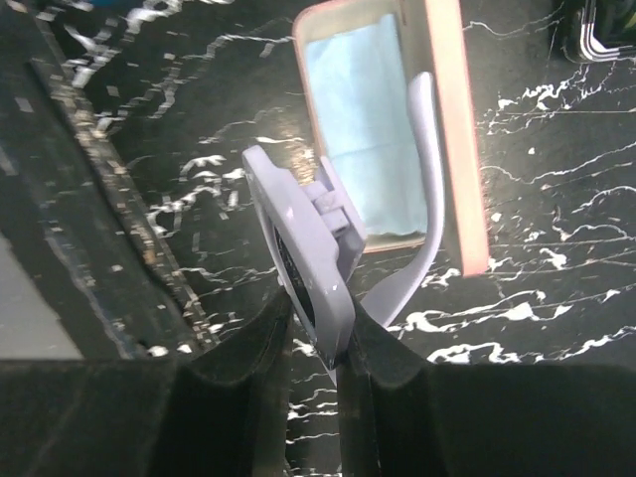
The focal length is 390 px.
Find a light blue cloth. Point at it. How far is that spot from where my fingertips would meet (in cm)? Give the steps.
Where the fingertips would meet: at (314, 294), depth ≈ 14.9 cm
Light blue cloth: at (356, 72), depth ≈ 25.0 cm
Ahead = object depth - fingertip depth = 25.0 - 14.9 = 10.1 cm
Right of the fingertips ≈ 2.6 cm
Down from the fingertips ≈ -12.9 cm
Distance = √(ahead² + right² + down²) = √(10.1² + 2.6² + (-12.9)²) = 16.6 cm
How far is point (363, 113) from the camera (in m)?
0.26
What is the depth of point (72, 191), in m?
0.33
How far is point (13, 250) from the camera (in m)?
0.36
